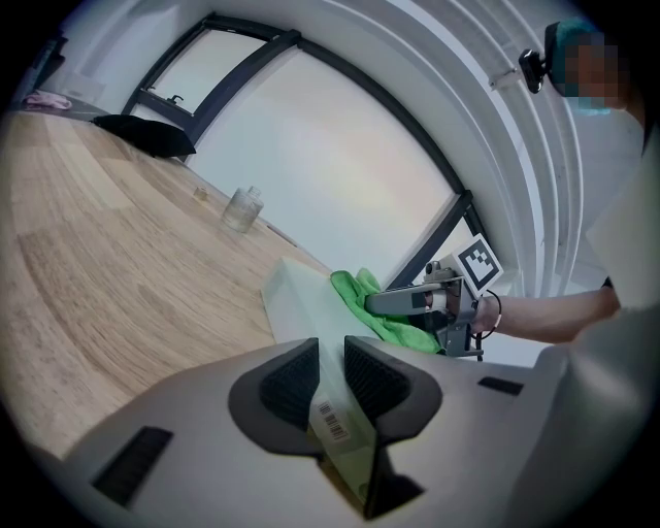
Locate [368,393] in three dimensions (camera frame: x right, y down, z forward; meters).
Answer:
(0.025, 0.082, 0.080)

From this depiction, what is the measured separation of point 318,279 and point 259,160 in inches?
34.65

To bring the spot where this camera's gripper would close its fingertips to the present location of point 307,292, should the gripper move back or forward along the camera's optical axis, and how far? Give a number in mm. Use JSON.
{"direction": "forward", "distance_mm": 51}

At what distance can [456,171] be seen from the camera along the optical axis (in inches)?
31.73

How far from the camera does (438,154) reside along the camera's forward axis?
0.768 metres

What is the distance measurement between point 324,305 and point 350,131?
3.255 ft

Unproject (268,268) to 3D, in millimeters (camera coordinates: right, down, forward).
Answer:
(-107, 9, 263)

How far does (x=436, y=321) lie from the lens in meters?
0.187

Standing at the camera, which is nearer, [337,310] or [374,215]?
[337,310]

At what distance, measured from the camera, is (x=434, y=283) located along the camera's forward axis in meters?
0.179

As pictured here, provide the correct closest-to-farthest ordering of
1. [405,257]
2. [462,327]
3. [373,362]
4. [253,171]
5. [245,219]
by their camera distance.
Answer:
[373,362], [462,327], [245,219], [253,171], [405,257]

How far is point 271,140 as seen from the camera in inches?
27.62

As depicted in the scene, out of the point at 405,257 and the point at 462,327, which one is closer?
the point at 462,327

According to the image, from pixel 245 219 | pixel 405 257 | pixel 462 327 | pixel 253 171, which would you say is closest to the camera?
pixel 462 327

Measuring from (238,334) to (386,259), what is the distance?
1.017 metres

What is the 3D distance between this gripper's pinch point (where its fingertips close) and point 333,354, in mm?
20

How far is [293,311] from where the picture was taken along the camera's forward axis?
0.480 ft

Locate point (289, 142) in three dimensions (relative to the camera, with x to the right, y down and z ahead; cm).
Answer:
(-22.2, -66.7, 71.9)

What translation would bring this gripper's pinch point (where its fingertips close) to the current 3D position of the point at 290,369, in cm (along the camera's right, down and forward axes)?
(-2.9, 0.3, -3.8)

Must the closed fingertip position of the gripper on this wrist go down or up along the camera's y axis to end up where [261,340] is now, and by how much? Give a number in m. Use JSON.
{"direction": "down", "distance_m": 0.020}

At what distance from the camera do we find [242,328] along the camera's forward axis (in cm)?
12.9

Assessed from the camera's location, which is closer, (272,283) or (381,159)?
(272,283)

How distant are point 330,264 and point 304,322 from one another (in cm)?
84.3

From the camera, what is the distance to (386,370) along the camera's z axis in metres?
0.067

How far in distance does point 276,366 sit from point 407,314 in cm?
16.9

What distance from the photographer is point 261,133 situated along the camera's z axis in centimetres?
67.8

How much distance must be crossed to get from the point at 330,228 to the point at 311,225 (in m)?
0.110
